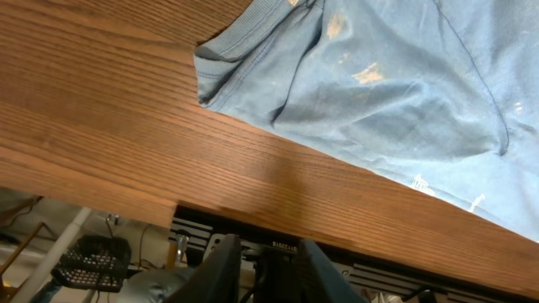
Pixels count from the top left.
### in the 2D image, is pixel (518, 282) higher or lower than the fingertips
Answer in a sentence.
In the 2D image, pixel (518, 282) appears lower than the fingertips.

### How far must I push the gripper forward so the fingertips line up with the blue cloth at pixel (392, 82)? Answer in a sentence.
The blue cloth at pixel (392, 82) lies ahead of the gripper tips, along the gripper axis, by 6.2 in.

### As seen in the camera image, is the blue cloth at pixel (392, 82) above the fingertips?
Yes.

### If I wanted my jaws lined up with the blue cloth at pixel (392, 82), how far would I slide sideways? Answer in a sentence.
Relative to the jaws, the side-to-side position of the blue cloth at pixel (392, 82) is 4.0 in right.

